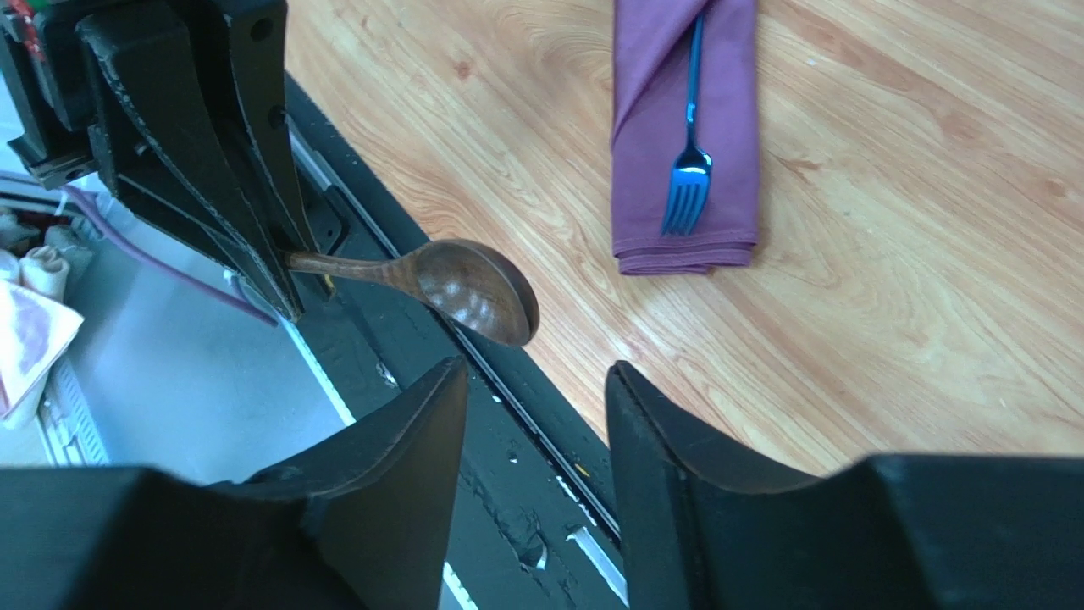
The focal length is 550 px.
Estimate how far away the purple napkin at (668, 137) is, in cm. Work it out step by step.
Actual size: about 8.7 cm
Opposite edges: (611, 137), (758, 137)
Size in the image = 758 - 611 = 147 px
Distance = focal length * actual size / size in the image = 550 * 8.7 / 147 = 32.6 cm
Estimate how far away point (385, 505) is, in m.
0.074
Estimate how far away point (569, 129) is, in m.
0.383
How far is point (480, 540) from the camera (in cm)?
39.2
